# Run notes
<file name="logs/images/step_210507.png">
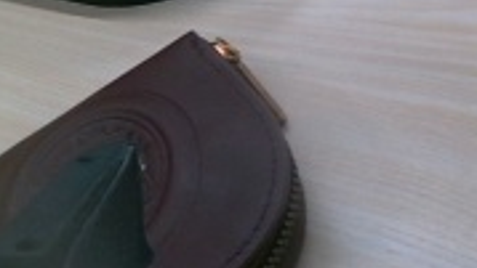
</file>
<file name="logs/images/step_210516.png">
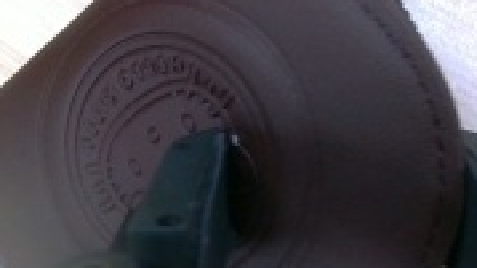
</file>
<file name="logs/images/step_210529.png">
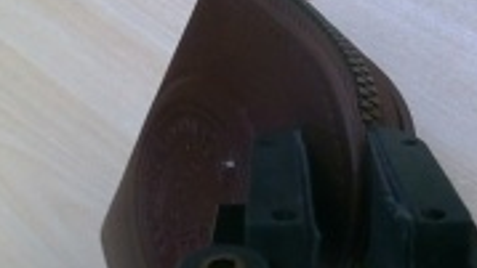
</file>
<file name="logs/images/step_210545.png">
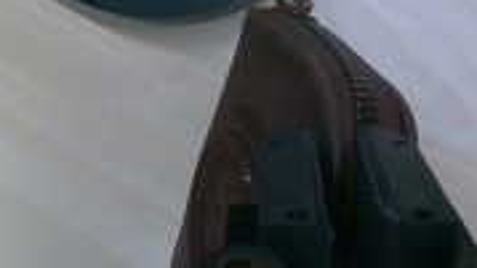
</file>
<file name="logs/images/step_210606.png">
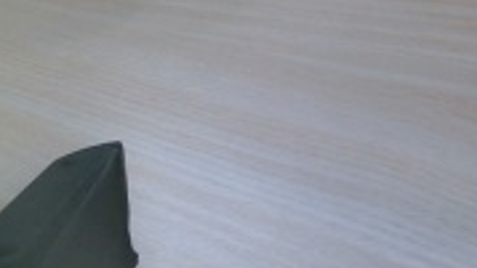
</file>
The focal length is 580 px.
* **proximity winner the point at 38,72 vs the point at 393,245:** The point at 393,245
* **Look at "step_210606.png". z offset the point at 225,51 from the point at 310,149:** 1.2 inches
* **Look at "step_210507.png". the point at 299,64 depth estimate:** 8.1 inches
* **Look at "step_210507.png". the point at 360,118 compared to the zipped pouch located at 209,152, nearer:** The zipped pouch located at 209,152
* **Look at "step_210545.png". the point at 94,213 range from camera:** 10.6 inches
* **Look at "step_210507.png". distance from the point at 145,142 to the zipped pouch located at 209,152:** 0.8 inches
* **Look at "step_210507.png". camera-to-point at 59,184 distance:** 3.4 inches
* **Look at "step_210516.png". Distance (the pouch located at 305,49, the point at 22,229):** 2.7 inches
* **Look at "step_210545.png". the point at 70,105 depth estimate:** 10.5 inches
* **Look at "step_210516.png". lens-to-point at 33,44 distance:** 6.5 inches
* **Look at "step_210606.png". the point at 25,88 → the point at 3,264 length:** 6.8 inches
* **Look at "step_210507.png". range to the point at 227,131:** 6.1 inches
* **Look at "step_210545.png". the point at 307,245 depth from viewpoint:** 3.1 inches
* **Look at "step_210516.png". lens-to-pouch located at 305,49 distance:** 3.6 inches
